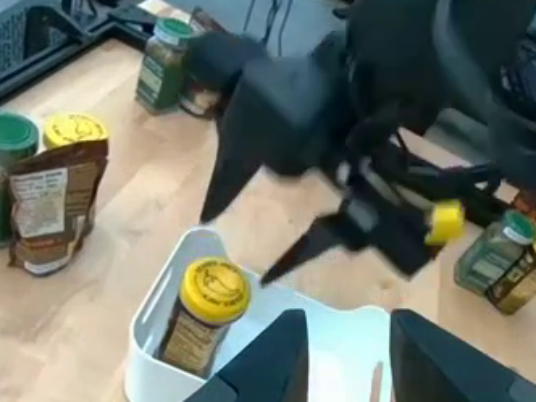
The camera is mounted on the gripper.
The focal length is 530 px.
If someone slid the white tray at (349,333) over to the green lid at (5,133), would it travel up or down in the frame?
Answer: up
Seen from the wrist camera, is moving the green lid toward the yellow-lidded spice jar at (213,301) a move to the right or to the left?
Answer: right
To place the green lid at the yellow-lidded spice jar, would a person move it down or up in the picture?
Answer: down
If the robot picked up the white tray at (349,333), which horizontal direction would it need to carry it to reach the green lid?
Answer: left
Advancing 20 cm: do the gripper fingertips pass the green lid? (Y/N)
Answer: N
